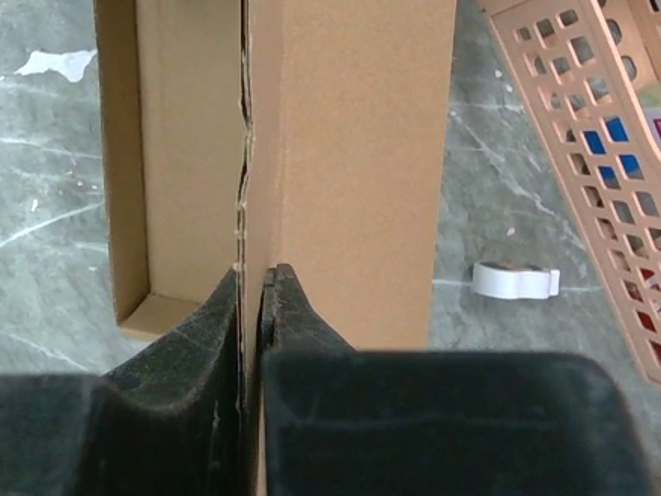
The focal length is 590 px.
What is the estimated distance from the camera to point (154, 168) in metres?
0.270

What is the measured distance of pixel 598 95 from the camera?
306mm

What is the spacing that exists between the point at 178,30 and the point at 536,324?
27.1 centimetres

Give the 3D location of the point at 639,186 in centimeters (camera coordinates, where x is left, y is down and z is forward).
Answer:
(-15.0, -3.1, 29.7)

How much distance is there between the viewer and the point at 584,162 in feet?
1.129

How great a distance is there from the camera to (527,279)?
33.9 centimetres

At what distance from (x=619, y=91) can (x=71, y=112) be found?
0.886 feet

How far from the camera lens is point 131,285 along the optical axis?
0.916 feet

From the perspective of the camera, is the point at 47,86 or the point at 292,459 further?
the point at 47,86

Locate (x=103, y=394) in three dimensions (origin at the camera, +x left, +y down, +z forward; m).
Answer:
(0.015, 0.009, 0.038)

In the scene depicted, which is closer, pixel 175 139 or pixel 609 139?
pixel 175 139

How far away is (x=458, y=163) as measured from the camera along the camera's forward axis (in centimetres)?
34.9

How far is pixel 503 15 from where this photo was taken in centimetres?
31.9

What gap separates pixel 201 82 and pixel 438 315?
19.9 cm

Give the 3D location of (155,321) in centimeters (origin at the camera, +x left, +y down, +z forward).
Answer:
(8.3, 3.5, 28.0)

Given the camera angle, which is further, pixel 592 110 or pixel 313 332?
pixel 592 110

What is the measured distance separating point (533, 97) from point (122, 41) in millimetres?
226

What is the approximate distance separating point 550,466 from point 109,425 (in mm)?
27

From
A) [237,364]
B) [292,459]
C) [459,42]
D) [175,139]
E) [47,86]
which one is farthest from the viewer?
[459,42]

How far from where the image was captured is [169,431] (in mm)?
46

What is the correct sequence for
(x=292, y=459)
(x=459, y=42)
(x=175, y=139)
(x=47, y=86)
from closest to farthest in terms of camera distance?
(x=292, y=459) → (x=175, y=139) → (x=47, y=86) → (x=459, y=42)

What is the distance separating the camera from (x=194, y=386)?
74mm

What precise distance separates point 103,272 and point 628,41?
0.332 metres
